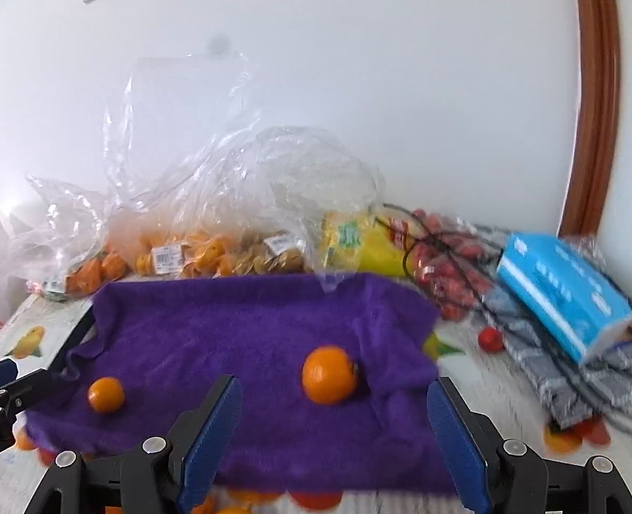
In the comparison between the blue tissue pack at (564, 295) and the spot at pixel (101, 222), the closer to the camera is the blue tissue pack at (564, 295).
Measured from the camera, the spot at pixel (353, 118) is 44 centimetres away.
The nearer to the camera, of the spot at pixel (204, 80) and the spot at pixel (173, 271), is the spot at pixel (204, 80).
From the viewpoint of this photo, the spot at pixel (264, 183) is 33 centimetres away.
